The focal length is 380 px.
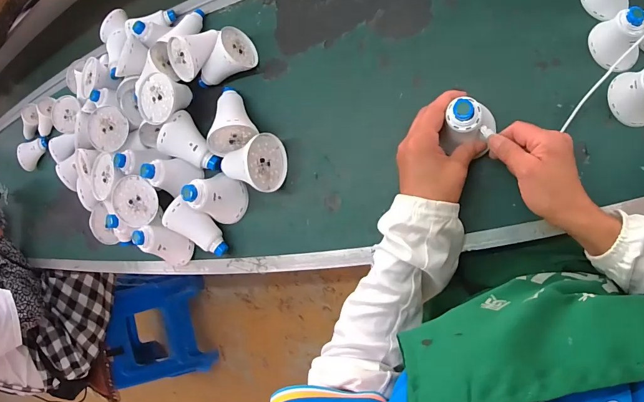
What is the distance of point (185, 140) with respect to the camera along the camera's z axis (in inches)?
18.84

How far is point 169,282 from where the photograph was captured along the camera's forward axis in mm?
1245

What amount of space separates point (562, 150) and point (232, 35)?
0.428 metres

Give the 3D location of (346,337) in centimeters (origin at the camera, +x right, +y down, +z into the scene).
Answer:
(1.8, 13.3, 35.8)

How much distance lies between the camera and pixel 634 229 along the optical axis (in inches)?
9.69

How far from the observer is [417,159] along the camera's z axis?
0.334 metres

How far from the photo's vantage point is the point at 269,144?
1.475 ft

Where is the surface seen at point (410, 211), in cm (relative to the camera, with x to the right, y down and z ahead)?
(7.8, 0.9, 33.2)

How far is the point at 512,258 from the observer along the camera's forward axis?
0.410 meters

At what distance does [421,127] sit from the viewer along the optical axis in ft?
1.116

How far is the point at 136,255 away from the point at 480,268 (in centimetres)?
48.5

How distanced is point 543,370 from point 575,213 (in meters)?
0.150

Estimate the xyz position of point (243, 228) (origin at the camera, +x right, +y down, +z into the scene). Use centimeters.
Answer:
(-10.2, 3.6, 48.7)

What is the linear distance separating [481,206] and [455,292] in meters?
0.111

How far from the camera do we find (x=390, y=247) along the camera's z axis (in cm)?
34.4

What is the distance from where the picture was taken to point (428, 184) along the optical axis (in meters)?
0.330

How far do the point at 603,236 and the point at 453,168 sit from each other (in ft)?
0.496
